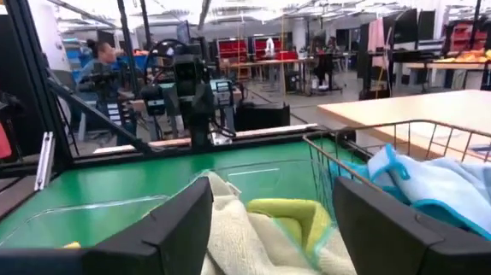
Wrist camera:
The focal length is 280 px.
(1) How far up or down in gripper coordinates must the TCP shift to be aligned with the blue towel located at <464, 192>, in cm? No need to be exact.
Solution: down: 7
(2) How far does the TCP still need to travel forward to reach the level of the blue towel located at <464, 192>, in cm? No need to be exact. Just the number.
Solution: 12
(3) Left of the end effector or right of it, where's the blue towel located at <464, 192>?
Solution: right
